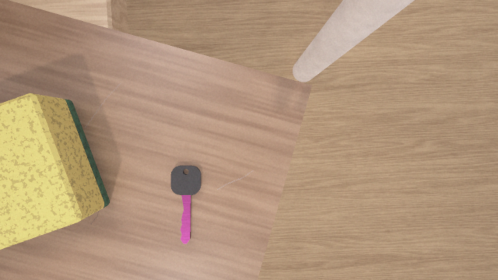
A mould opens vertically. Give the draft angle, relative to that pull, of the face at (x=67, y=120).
about 0 degrees
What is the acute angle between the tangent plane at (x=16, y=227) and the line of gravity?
about 90 degrees
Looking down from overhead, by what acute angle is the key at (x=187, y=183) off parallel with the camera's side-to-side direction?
about 89 degrees
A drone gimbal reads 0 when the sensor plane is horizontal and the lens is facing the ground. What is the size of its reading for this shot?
about 2 degrees
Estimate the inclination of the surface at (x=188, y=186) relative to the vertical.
about 90 degrees
